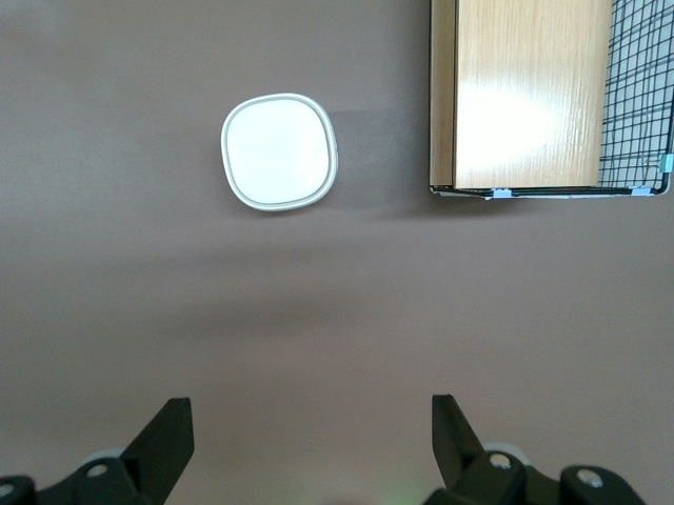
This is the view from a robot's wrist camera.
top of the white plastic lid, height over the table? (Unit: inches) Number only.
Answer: 5.4
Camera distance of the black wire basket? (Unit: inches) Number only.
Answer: 15.0
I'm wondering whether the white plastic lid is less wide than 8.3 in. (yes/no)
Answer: Yes.
